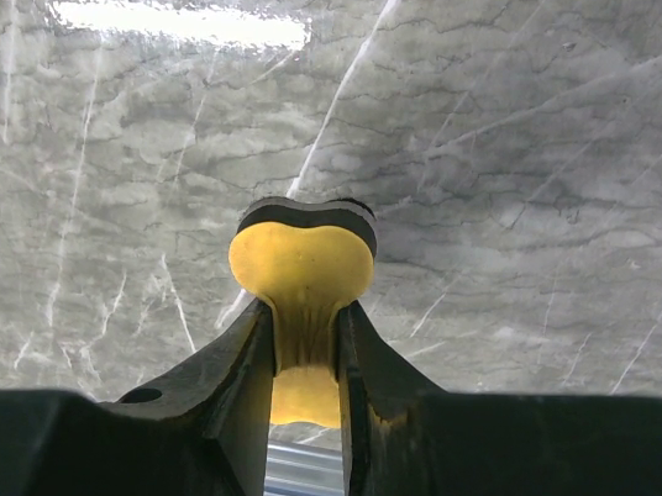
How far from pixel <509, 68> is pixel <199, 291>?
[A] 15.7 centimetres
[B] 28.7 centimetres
A
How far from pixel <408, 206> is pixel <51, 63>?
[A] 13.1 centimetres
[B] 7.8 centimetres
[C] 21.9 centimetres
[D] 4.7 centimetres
A
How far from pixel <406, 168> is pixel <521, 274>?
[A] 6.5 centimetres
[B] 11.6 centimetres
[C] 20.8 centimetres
A
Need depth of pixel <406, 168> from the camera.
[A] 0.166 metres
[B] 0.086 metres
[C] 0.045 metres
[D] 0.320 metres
A
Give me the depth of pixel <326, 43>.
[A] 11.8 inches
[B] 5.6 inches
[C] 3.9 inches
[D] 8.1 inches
B
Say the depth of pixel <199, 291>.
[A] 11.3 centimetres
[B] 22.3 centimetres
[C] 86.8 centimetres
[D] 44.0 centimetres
B
